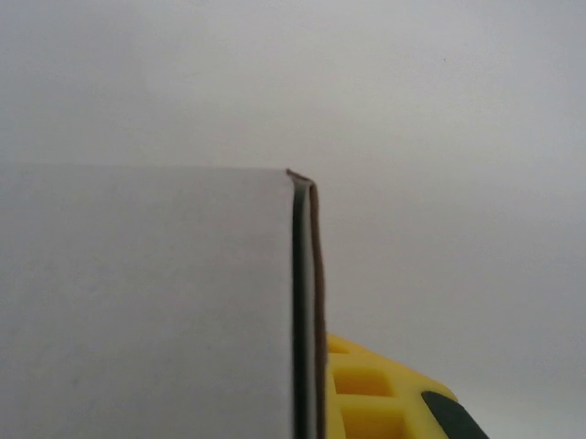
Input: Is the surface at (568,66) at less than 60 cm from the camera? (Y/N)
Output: Y.
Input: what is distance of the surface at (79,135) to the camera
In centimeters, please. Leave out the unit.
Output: 17.2
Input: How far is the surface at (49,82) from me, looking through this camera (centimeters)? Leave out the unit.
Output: 17.5
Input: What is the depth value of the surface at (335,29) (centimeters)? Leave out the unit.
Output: 22.4
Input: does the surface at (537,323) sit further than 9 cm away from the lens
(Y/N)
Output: Y.
